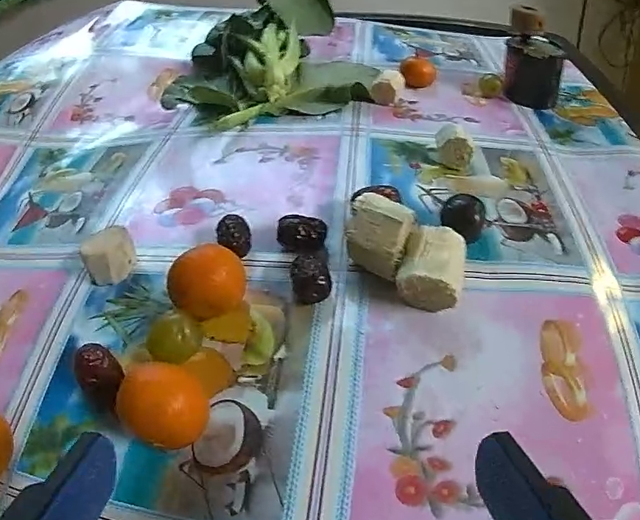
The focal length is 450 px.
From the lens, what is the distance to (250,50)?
1.152ft

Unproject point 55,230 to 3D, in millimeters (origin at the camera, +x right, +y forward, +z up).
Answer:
(-166, 253, 22)

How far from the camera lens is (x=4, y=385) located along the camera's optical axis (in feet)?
0.573

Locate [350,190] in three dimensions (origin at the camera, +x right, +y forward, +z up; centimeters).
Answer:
(1.8, 26.1, 4.0)

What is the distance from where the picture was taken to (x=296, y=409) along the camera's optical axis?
0.545 feet

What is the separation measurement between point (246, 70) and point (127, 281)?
8.36 inches

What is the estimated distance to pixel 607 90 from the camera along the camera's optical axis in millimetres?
375

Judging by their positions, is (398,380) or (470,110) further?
(470,110)

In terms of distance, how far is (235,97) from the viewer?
334mm

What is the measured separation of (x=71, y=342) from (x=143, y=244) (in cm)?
6.8

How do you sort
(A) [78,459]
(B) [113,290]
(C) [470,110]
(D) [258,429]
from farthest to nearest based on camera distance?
1. (C) [470,110]
2. (B) [113,290]
3. (D) [258,429]
4. (A) [78,459]

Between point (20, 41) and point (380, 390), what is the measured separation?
1508mm

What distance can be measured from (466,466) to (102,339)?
0.549ft

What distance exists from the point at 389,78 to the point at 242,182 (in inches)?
5.88

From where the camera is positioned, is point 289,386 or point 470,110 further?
point 470,110

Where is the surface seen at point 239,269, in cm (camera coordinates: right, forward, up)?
(-3.3, 18.8, -0.4)

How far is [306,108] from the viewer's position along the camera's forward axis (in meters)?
0.337

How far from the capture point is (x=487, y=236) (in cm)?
23.0

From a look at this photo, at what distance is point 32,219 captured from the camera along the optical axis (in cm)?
26.5

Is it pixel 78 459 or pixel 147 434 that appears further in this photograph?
pixel 147 434

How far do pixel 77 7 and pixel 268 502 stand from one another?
138.5 centimetres

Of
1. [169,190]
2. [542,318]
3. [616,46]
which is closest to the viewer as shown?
[542,318]

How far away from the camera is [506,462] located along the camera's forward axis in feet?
0.287
